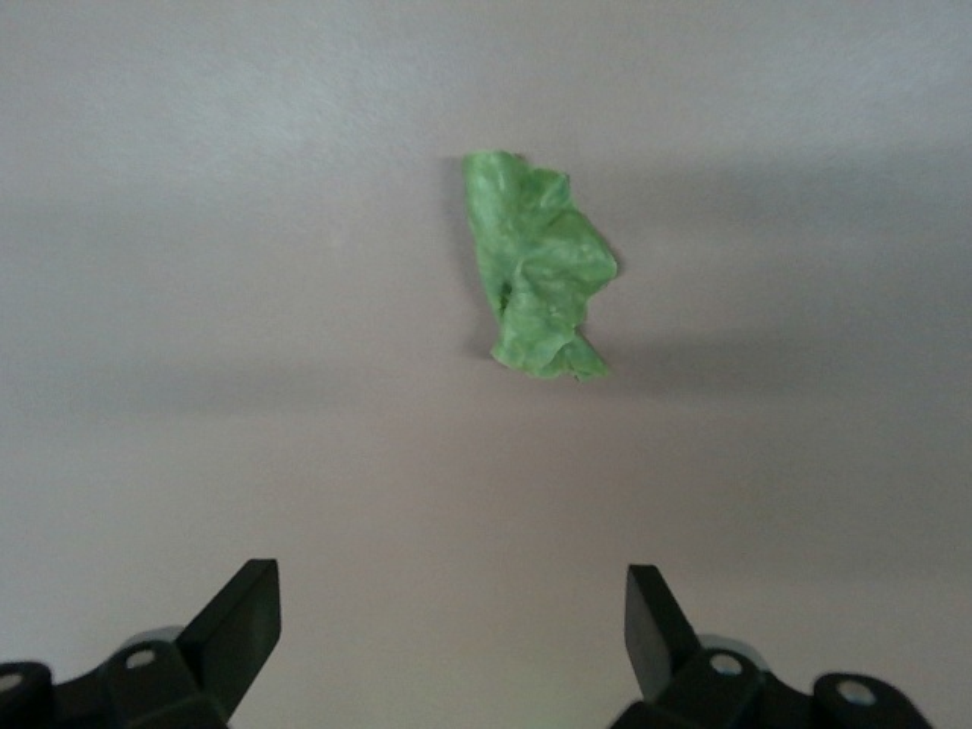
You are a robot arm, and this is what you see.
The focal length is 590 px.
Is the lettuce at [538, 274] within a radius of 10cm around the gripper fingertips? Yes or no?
No

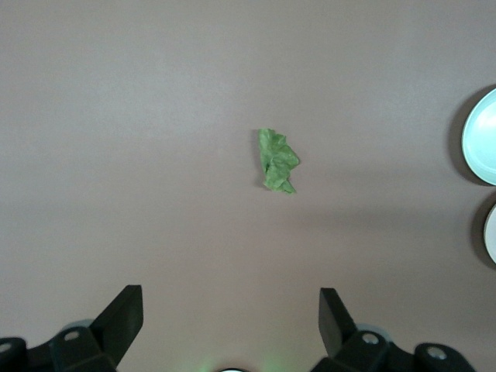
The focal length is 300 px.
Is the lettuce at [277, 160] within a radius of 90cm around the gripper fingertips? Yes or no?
Yes

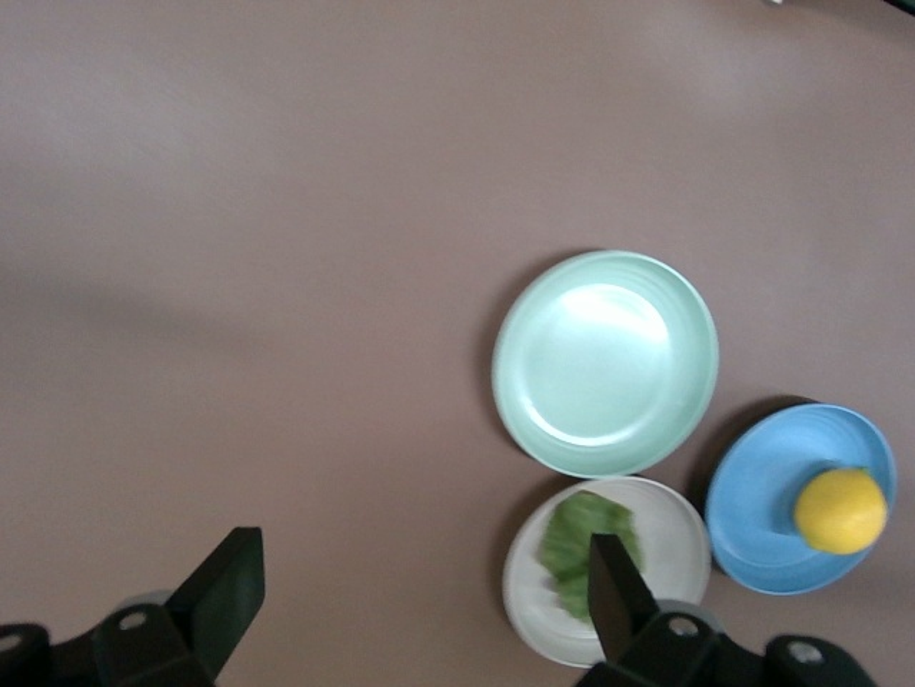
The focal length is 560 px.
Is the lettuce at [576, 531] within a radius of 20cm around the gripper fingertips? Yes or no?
No

